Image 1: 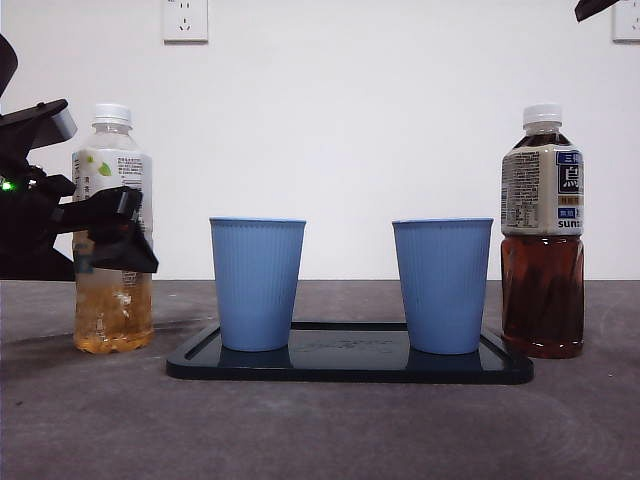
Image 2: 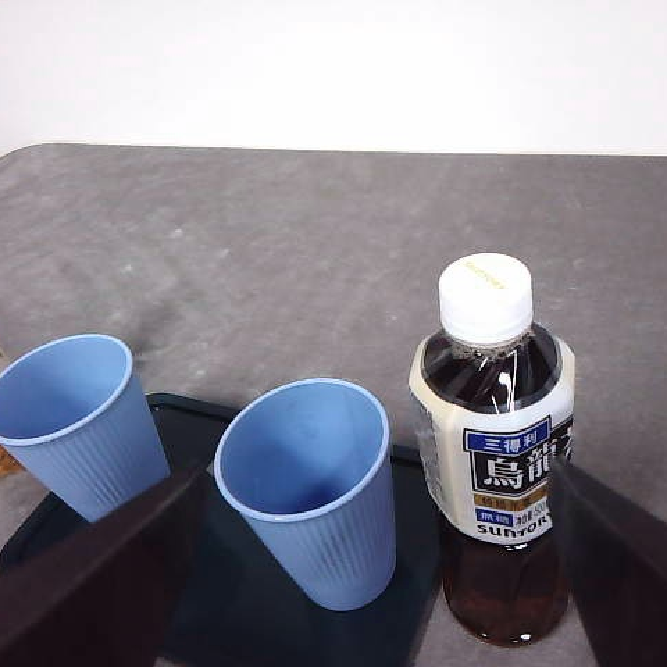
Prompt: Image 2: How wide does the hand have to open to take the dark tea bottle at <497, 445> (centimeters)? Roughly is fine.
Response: 6 cm

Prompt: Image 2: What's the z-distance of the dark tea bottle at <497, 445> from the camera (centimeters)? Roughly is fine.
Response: 21 cm

